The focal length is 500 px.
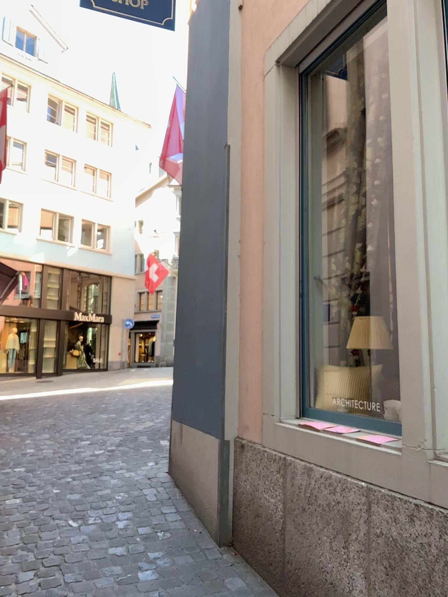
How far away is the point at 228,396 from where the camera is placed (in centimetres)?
305

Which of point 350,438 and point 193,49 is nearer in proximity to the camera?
point 350,438

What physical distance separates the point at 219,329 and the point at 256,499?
3.44 feet

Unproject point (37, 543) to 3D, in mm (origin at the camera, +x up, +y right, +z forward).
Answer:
(-1398, -1063, 2859)

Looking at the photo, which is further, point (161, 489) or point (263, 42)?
point (161, 489)

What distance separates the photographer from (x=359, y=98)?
2.98 metres

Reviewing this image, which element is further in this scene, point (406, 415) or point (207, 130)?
point (207, 130)

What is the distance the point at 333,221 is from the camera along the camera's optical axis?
9.77ft

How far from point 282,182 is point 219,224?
65 cm

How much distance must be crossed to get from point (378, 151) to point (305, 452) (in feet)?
5.45

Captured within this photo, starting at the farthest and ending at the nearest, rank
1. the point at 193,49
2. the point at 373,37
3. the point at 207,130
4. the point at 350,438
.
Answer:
the point at 193,49
the point at 207,130
the point at 373,37
the point at 350,438

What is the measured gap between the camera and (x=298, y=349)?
2.70m

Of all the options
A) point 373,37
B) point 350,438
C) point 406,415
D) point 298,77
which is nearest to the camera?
point 406,415

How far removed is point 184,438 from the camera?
359 centimetres

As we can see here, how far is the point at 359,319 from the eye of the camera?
2.48 m

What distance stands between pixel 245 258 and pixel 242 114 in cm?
94

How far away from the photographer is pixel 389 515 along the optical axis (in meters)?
1.80

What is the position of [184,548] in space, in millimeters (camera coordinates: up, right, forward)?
(-1433, -231, 2875)

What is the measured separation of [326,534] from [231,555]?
3.02 feet

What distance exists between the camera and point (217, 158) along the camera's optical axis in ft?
11.4

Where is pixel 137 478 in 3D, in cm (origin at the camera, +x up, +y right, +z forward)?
(-141, -68, 391)

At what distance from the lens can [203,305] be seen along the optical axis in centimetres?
352

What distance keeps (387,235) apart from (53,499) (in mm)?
2791
